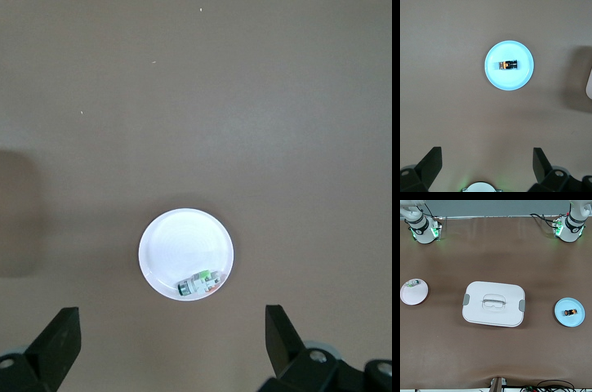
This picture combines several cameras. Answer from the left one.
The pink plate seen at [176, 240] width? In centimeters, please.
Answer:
18.6cm.
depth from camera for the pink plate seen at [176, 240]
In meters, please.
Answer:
0.624m.
